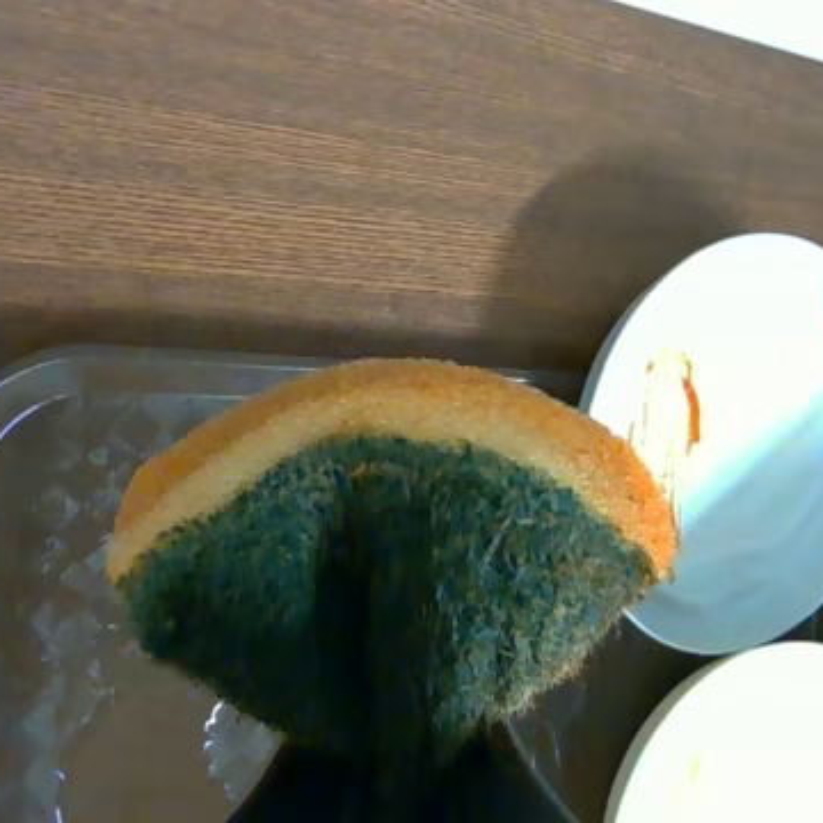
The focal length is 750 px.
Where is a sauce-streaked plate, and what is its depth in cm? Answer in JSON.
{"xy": [750, 435], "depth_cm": 36.5}
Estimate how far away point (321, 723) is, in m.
0.07
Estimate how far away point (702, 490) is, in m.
0.35
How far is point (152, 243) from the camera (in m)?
0.27
